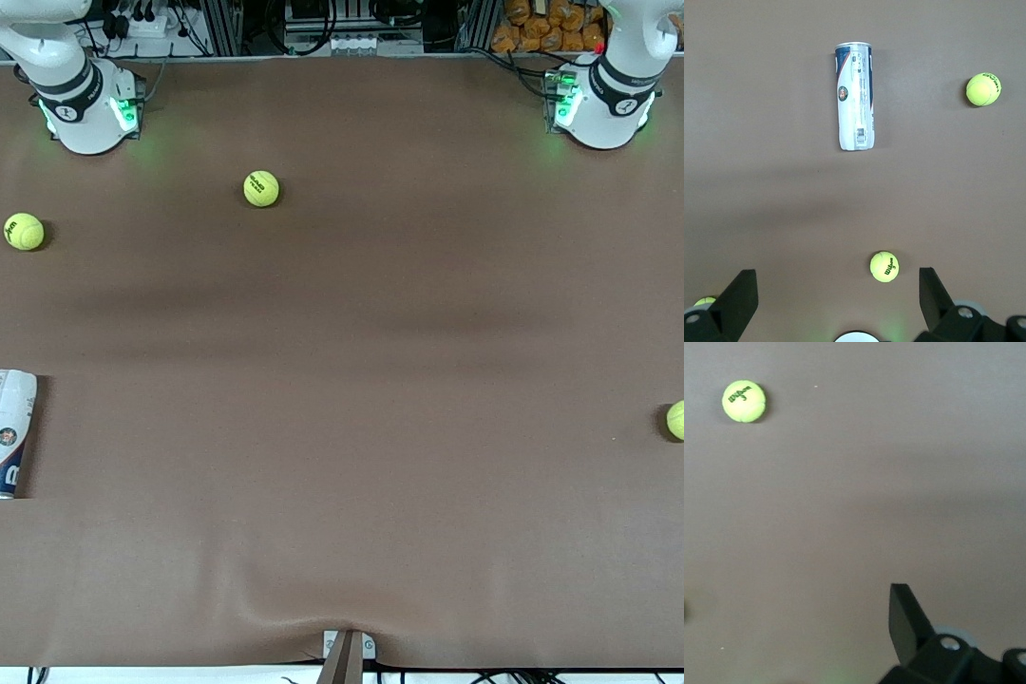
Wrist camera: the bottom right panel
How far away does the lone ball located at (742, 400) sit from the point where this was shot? 0.563 m
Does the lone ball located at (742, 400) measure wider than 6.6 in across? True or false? false
